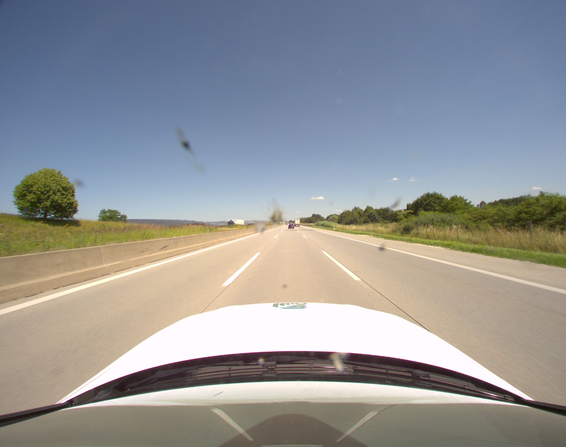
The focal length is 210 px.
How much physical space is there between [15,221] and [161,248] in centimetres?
3466

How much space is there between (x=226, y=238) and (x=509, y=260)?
18322mm

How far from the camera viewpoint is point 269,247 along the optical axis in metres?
13.8

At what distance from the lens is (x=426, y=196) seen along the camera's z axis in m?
60.9

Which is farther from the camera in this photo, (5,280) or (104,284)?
(104,284)

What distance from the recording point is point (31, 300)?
4.43 meters

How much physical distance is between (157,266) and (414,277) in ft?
28.6

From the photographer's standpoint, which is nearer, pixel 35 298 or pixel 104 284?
pixel 35 298

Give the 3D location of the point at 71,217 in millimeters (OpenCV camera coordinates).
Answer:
(-33699, -783, 33111)

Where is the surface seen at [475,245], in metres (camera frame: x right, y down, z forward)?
(11.19, 1.34, 12.55)

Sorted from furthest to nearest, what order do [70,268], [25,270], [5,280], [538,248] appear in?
[538,248]
[70,268]
[25,270]
[5,280]

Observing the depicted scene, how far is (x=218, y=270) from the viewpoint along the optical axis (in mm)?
6974

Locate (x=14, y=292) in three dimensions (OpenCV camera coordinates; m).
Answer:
(-5.81, 1.47, 4.51)

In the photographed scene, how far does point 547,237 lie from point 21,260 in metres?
20.3

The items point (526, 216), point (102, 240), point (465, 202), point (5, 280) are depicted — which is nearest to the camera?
point (5, 280)

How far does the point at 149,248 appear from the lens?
9063mm

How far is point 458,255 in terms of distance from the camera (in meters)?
9.31

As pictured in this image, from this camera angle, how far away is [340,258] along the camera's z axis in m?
9.04

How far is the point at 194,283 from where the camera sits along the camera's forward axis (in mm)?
5591

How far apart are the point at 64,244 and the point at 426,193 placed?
74584 mm

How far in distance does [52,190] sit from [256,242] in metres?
33.0

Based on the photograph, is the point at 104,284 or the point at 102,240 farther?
the point at 102,240

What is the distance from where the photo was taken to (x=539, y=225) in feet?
48.4
